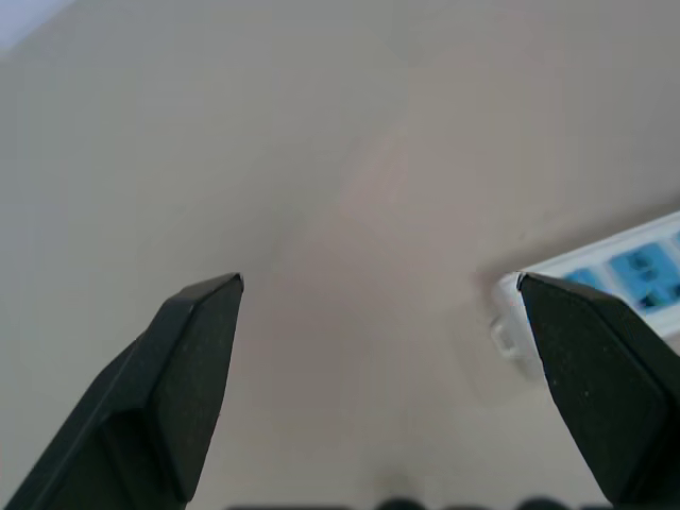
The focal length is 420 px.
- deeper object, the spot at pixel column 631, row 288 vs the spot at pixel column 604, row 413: spot at pixel column 631, row 288
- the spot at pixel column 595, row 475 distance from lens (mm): 74
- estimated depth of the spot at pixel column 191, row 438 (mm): 70
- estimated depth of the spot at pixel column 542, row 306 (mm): 93
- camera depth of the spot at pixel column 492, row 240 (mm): 271
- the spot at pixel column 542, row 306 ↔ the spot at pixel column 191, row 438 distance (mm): 76
